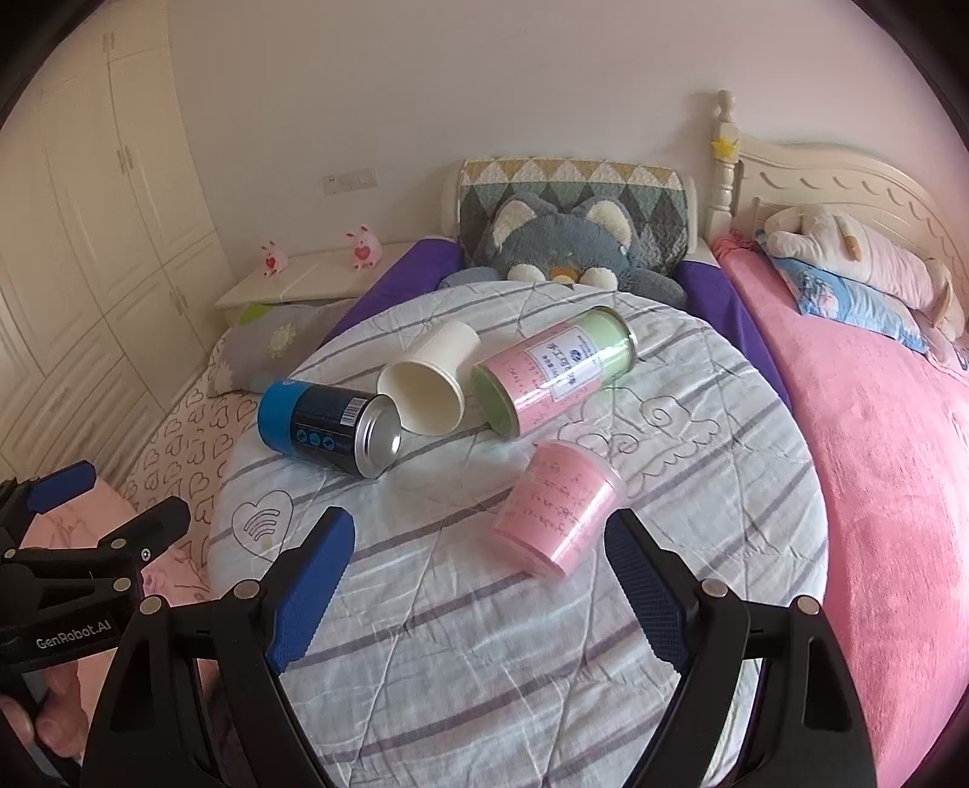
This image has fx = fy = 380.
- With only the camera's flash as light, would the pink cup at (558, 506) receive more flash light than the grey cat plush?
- Yes
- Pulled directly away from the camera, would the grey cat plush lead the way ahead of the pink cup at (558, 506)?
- Yes
